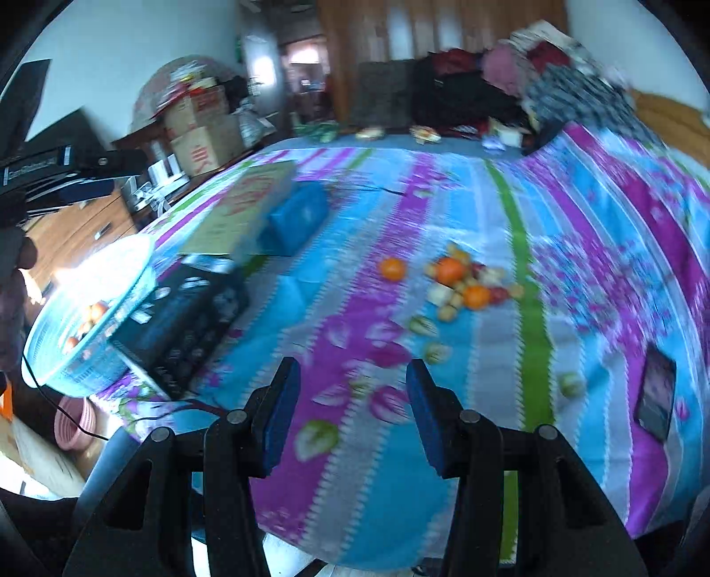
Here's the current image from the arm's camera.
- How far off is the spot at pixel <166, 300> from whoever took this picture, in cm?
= 27.5
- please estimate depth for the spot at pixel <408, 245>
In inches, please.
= 18.2
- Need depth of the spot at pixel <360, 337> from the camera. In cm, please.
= 33.0
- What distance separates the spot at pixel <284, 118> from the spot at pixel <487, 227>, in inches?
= 105.9
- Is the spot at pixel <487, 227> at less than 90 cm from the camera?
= Yes
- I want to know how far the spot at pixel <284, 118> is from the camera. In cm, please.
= 232.4
